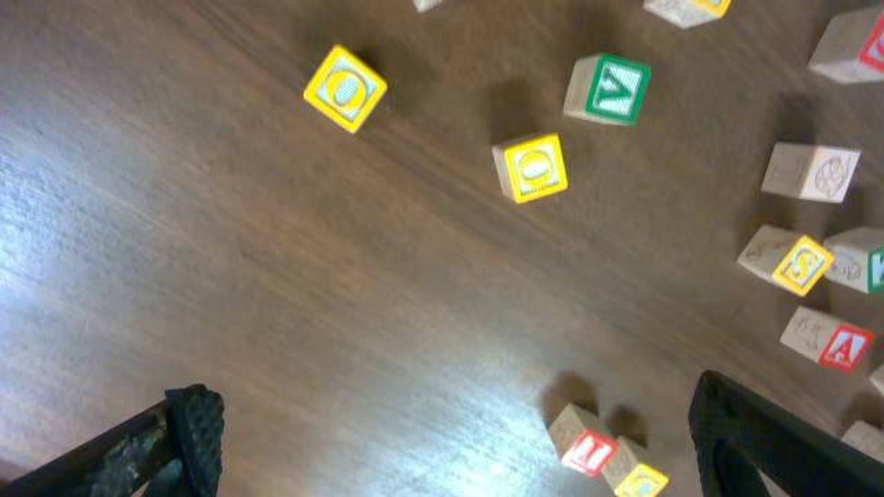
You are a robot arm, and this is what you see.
(1) In a top-to-bottom list of what's in the photo, would the yellow-faced cube seen at column 346, row 90 be placed ahead of the plain-topped wooden cube seen at column 854, row 246?
[a] yes [b] no
Solution: a
(2) Do you agree or disagree: the gripper isn't to the right of the plain-topped wooden cube seen at column 854, row 246 in the wrist camera image.
[a] agree [b] disagree
Solution: a
(3) Would a rightward swipe starting at the plain-topped wooden cube seen at column 854, row 246, as seen by the camera, head toward the yellow-faced cube seen at column 346, row 90?
[a] yes [b] no
Solution: b
